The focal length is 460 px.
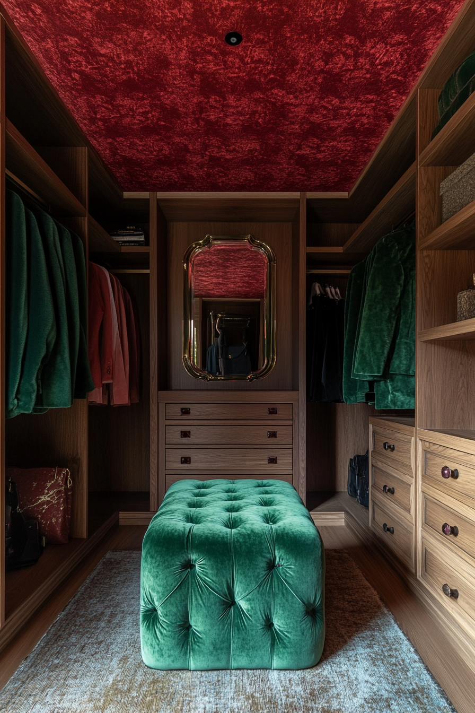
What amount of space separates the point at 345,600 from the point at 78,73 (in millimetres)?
2639

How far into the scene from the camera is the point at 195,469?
3162mm

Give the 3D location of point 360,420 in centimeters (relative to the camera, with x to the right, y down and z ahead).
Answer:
(97, 50, 360)

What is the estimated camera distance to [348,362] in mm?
2885

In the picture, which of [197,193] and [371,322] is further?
[197,193]

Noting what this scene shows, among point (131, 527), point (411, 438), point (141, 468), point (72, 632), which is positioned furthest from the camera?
point (141, 468)

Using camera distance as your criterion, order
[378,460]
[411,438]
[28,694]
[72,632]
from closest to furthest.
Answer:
[28,694] < [72,632] < [411,438] < [378,460]

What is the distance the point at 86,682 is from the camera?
4.57 feet

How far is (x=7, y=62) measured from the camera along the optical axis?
175cm

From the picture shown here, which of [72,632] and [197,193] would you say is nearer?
[72,632]

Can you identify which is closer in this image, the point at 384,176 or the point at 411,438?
the point at 411,438

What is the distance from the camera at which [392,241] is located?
2.35m

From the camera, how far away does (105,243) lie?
3.09 metres

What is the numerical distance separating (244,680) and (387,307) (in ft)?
5.59

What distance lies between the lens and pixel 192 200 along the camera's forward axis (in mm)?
3271

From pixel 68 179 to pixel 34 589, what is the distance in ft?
6.65

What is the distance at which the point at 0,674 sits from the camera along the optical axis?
143cm

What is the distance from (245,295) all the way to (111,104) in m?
1.66

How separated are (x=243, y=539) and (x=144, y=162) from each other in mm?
2459

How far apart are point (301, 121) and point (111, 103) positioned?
1.01 m

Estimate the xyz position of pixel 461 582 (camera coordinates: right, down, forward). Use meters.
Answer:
(0.76, 0.77, 1.57)

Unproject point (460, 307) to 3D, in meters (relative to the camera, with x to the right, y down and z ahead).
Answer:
(0.88, -0.19, 1.80)

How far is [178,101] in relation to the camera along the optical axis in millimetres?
2328
